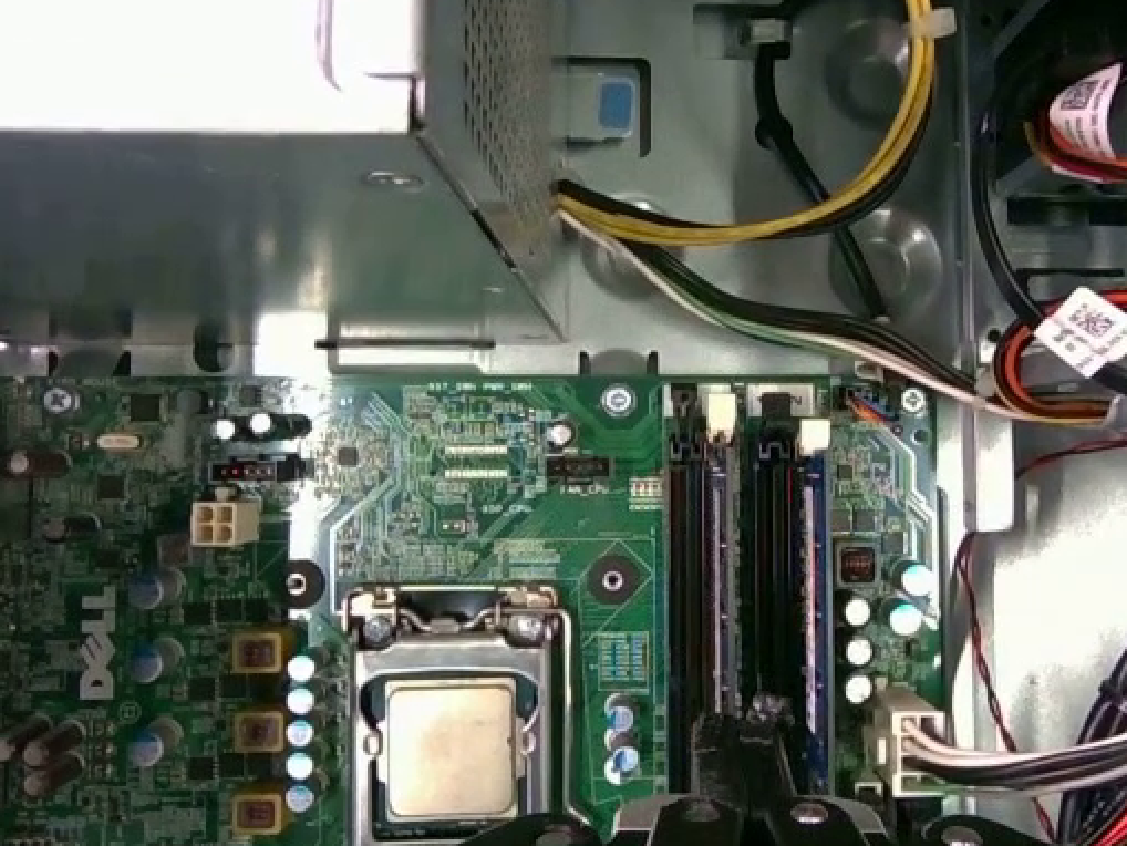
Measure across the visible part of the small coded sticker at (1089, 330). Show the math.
True span ≈ 1.3 cm
Opposite edges: (1059, 307), (1122, 356)
Apparent span = √((1122 − 1059)² + (356 − 307)²) = 80 px
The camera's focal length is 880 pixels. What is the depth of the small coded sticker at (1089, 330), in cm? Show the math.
Distance = focal length × true span / apparent span = 880 × 1.3 / 80 = 14.3 cm
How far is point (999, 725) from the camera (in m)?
0.221
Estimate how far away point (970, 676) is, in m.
0.225
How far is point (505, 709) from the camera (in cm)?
20.4
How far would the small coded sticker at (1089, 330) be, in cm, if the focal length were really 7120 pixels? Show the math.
Distance = focal length × true span / apparent span = 7120 × 1.3 / 80 = 115.7 cm
